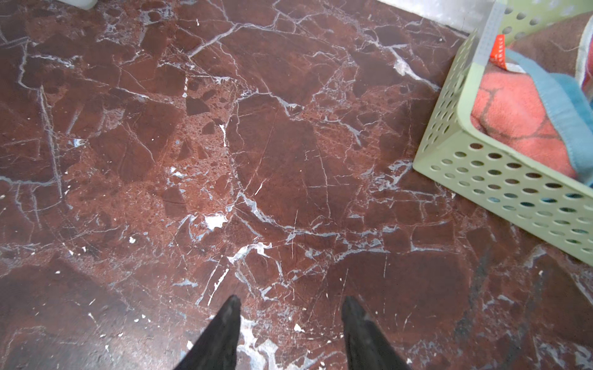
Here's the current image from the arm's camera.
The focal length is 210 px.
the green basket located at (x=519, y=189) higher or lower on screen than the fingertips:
Higher.
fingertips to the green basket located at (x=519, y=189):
0.217 m.
